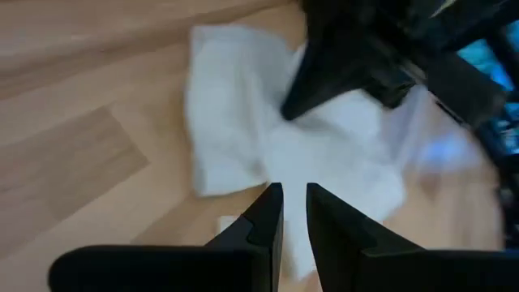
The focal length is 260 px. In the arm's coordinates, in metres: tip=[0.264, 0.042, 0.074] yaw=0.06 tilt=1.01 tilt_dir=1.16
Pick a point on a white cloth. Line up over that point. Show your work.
White cloth: pixel (323, 149)
Spot straight below the gripper: (206, 227)
Offset right in the picture ≈ 0.097 m
Offset up in the picture ≈ 0.078 m
Picture right, in the arm's axes = (cos(yaw), sin(yaw)) = (cos(0.06), sin(0.06)) = (0.998, 0.060)
Picture up, in the arm's axes = (-sin(yaw), cos(yaw)) = (-0.060, 0.998)
Move = offset right × picture right + offset up × picture up = 0.097 × (0.998, 0.060) + 0.078 × (-0.060, 0.998) = (0.092, 0.084) m
Target = tip + move = (0.264, 0.042) + (0.092, 0.084) = (0.356, 0.126) m
Length of the move = √(0.092² + 0.084²) = 0.125 m
Lined up before the move (within 0.02 m)? 0.125 ≥ 0.02, so no
